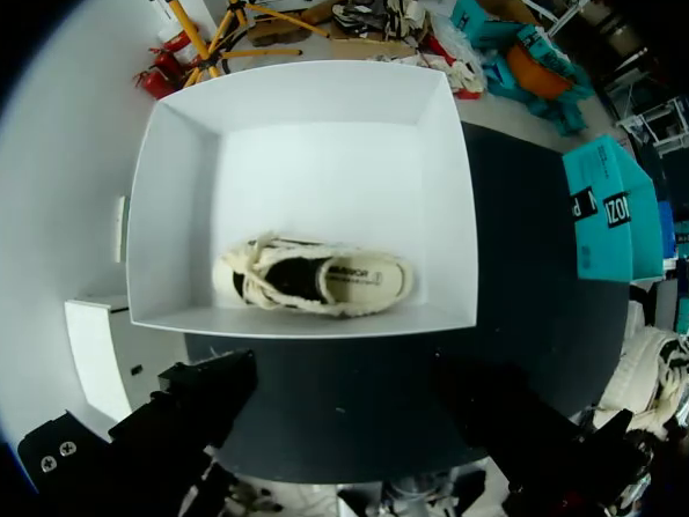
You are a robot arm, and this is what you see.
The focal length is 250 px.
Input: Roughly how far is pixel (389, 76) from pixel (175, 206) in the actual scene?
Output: 344 mm
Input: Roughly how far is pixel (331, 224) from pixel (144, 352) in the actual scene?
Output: 1309 mm
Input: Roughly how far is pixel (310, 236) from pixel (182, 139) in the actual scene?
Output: 266 mm
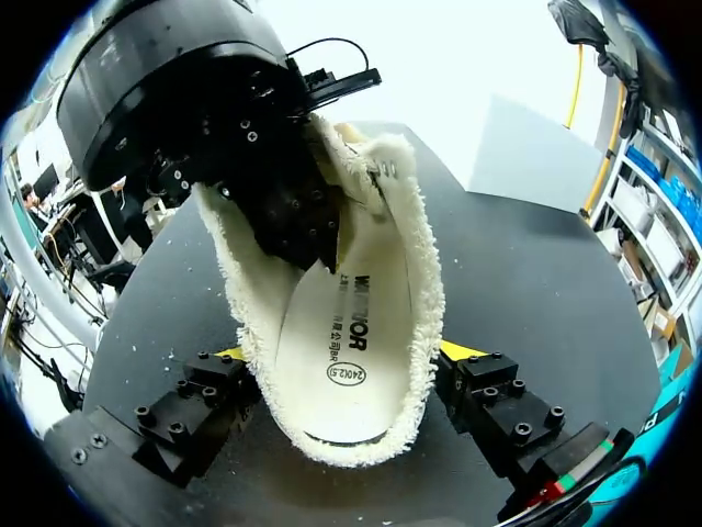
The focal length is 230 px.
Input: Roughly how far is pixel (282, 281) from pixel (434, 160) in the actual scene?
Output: 328 mm
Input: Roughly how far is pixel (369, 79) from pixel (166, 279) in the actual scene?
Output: 211 mm
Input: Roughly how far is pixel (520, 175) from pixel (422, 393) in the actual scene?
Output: 318 mm
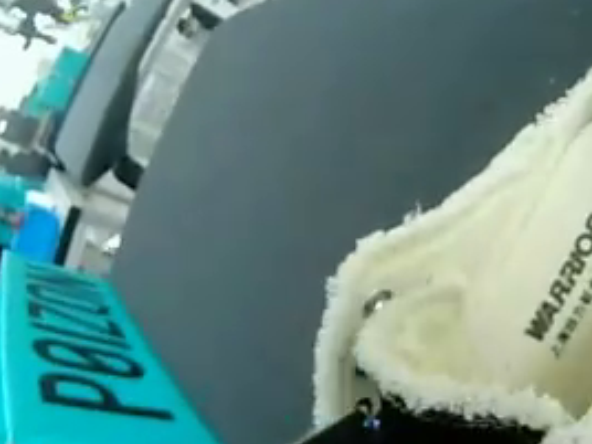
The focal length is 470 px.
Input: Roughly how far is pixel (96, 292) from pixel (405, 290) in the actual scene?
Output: 491 mm
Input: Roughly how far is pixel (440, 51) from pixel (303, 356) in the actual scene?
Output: 206 mm
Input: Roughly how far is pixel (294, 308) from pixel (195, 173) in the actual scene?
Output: 243 mm
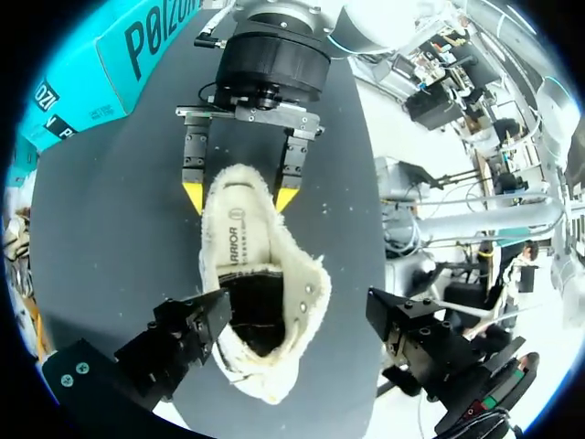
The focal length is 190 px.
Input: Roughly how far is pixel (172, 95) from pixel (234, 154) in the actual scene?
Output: 145 mm
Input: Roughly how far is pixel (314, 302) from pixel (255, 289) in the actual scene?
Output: 71 mm
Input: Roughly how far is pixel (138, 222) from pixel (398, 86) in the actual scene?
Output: 2081 mm
